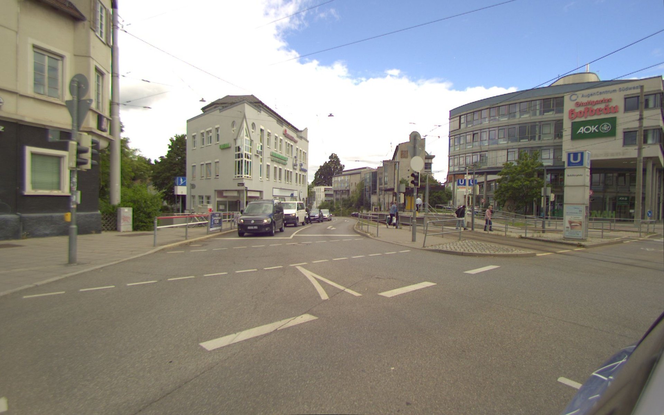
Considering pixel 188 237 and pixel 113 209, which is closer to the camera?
pixel 188 237

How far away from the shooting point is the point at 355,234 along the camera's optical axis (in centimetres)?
1732

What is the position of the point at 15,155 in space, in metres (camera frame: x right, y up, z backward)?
(-11.58, 1.70, -12.72)

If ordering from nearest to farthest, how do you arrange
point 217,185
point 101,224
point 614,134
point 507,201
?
point 101,224
point 217,185
point 614,134
point 507,201

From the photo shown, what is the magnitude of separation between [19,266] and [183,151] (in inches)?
1698

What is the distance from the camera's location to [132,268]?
25.2ft

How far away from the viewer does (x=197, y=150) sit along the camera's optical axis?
122ft

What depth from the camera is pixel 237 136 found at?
101 ft

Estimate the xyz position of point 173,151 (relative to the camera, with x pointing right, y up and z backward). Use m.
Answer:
(-21.40, 6.92, -47.58)

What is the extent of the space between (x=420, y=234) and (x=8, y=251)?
15015mm

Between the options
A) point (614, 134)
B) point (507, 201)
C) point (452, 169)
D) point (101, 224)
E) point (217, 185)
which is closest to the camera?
point (101, 224)

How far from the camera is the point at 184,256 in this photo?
948cm

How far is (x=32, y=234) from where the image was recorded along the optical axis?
13312mm

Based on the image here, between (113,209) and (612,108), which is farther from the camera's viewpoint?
(612,108)

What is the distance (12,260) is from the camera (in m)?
8.55

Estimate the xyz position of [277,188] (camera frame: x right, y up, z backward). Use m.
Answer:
(-5.56, 1.65, -38.50)

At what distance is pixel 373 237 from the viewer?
15.2 metres

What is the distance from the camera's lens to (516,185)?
44.3 meters

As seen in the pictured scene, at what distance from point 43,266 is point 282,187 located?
31.4 metres

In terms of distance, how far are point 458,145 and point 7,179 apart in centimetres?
6138

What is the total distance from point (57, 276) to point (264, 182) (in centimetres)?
2793

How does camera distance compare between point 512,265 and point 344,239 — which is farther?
point 344,239

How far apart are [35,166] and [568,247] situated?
67.4ft
